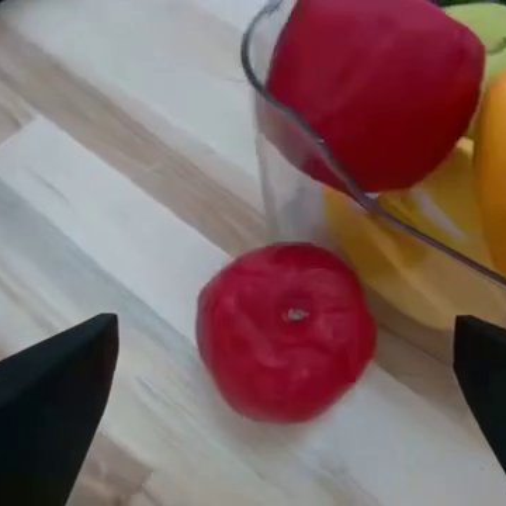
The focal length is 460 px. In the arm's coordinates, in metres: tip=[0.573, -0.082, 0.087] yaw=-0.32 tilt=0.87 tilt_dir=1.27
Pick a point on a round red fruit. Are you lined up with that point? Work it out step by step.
Round red fruit: at (286, 331)
Going straight down, the gripper lands at: (280, 379)
Offset right in the image ≈ 0.002 m
Offset up in the image ≈ 0.015 m
Image right, in the arm's axes = (cos(yaw), sin(yaw)) = (cos(-0.32), sin(-0.32)) = (0.949, -0.315)
Image up, in the arm's axes = (-sin(yaw), cos(yaw)) = (0.315, 0.949)
Move = offset right × image right + offset up × image up = 0.002 × (0.949, -0.315) + 0.015 × (0.315, 0.949) = (0.007, 0.014) m
New position = tip + move = (0.573, -0.082) + (0.007, 0.014) = (0.580, -0.068) m
Distance to move = √(0.007² + 0.014²) = 0.016 m
Lined up (within 0.02 m)? 0.016 < 0.02, so yes
